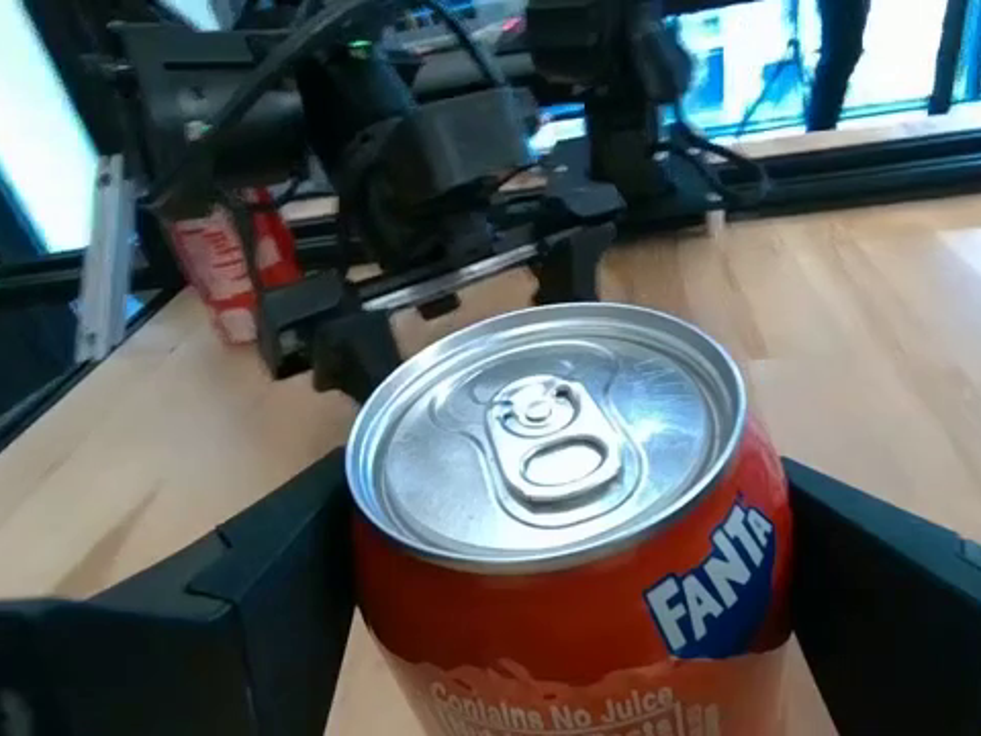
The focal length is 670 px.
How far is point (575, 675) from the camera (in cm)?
6.9
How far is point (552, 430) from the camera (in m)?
0.084
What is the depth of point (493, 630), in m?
0.070
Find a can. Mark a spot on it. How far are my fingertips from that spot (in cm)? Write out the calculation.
Where the fingertips would meet: at (579, 481), depth: about 10.9 cm
Can: at (573, 528), depth: about 7.1 cm
Ahead = object depth - fingertip depth = 7.1 - 10.9 = -3.8 cm
Right of the fingertips: about -0.4 cm
Down from the fingertips: about -0.1 cm
Straight-line distance = sqrt(ahead^2 + right^2 + down^2) = sqrt((-3.8)^2 + (-0.4)^2 + (-0.1)^2) = 3.8 cm
